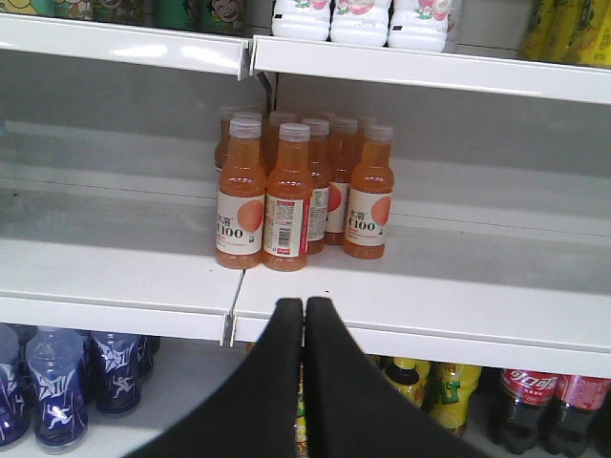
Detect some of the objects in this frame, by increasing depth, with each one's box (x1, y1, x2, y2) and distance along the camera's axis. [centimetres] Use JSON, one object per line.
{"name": "white plastic bottle", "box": [389, 0, 452, 52], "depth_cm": 50.2}
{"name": "white plastic bottle", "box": [330, 0, 390, 46], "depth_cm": 50.3}
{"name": "white plastic bottle", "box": [272, 0, 330, 41], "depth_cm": 50.4}
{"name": "yellow package", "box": [562, 0, 611, 66], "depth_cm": 55.8}
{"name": "orange juice bottle", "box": [216, 118, 266, 269], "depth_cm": 60.8}
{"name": "orange juice bottle", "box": [263, 123, 313, 271], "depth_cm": 61.4}
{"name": "yellow package", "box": [540, 0, 584, 62], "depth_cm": 61.8}
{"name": "orange juice bottle", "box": [262, 111, 297, 173], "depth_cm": 64.2}
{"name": "dark blue bottle", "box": [27, 326, 88, 454], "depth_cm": 65.0}
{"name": "orange juice bottle", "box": [303, 118, 331, 254], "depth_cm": 65.5}
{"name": "orange juice bottle", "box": [344, 125, 394, 260], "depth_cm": 68.1}
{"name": "yellow package", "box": [518, 0, 558, 60], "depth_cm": 71.1}
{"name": "orange juice bottle", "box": [325, 117, 357, 245], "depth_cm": 71.7}
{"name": "orange juice bottle", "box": [215, 106, 240, 172], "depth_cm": 72.8}
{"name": "yellow package", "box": [429, 363, 481, 435], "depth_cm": 73.6}
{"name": "dark cola bottle", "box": [490, 369, 558, 454], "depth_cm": 73.8}
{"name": "dark cola bottle", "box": [539, 375, 609, 458], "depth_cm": 75.5}
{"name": "dark blue bottle", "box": [92, 331, 140, 415], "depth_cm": 75.5}
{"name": "orange juice bottle", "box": [354, 115, 376, 164], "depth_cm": 80.4}

